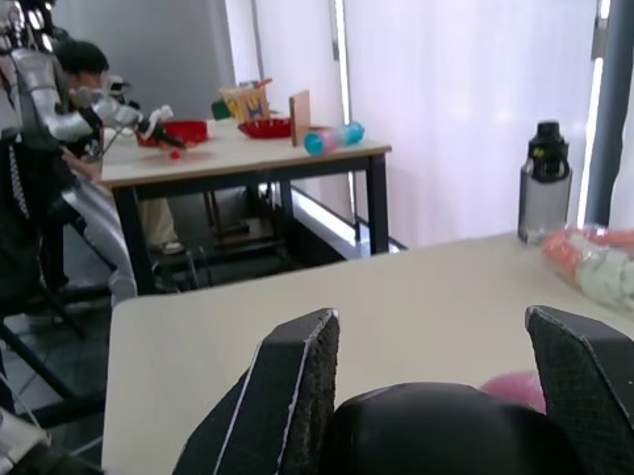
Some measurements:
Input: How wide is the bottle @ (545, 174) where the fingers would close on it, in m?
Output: 0.082 metres
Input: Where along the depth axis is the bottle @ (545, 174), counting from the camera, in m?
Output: 0.881 metres
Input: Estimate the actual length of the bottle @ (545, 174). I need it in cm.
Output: 20.6 centimetres
